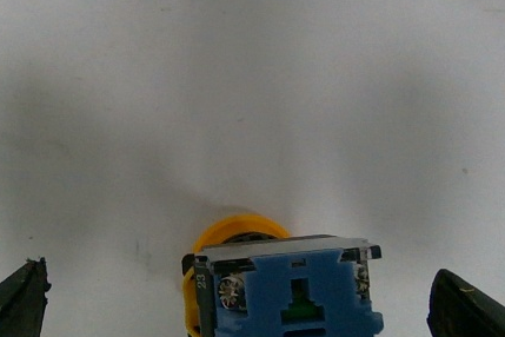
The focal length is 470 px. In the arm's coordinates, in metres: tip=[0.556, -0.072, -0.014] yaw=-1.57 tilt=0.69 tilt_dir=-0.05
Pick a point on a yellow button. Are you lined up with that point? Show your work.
Yellow button: pixel (297, 329)
Going straight down, the gripper lands at: (232, 265)
Gap right in the image ≈ 0.010 m
Gap up in the image ≈ -0.011 m
Image right, in the arm's axes = (cos(yaw), sin(yaw)) = (cos(-1.57), sin(-1.57)) = (0.001, -1.000)
Image up, in the arm's axes = (-sin(yaw), cos(yaw)) = (1.000, 0.001)
Move = gap right × image right + gap up × image up = 0.010 × (0.001, -1.000) + (-0.011) × (1.000, 0.001) = (-0.011, -0.010) m
Goal = tip + move = (0.556, -0.072) + (-0.011, -0.010) = (0.545, -0.082) m
Distance to move = √((-0.011)² + (-0.010)²) = 0.015 m
Lined up (within 0.02 m)? 0.015 < 0.02, so yes
